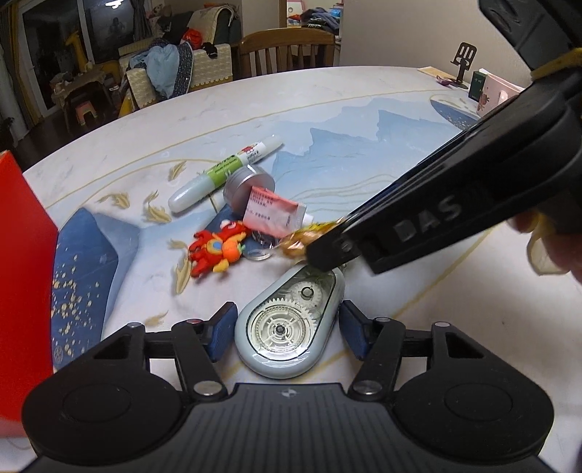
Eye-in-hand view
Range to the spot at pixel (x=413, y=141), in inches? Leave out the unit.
12.2

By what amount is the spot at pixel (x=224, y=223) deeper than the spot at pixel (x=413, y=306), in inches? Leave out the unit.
1.5

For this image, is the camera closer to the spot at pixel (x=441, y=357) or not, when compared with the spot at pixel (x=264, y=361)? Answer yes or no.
yes

